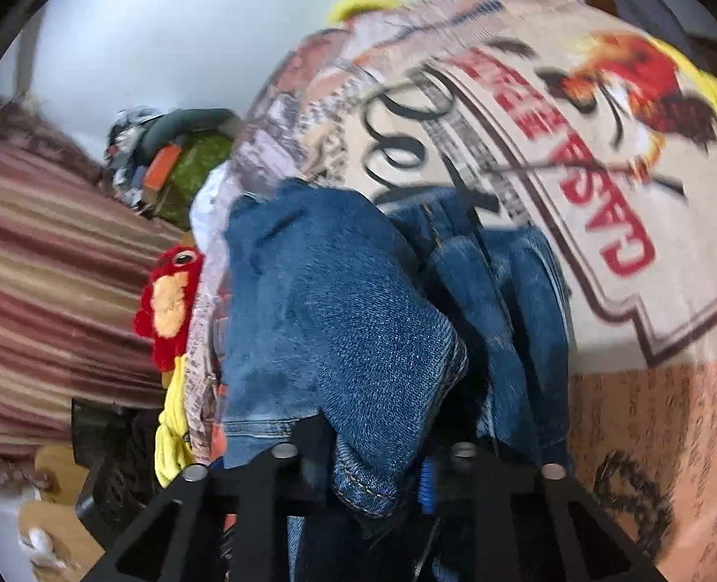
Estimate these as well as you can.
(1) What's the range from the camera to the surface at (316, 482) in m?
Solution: 0.069
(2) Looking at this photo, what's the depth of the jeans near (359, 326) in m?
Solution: 0.093
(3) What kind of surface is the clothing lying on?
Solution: A printed bedspread
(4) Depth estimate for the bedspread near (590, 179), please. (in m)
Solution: 0.135
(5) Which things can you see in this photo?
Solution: I can see a denim garment, a printed bedspread, a red plush toy, some yellow fabric, a striped curtain and black gripper jaws.
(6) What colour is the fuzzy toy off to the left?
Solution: The fuzzy toy is mostly red, with a paler orange-tan patch.
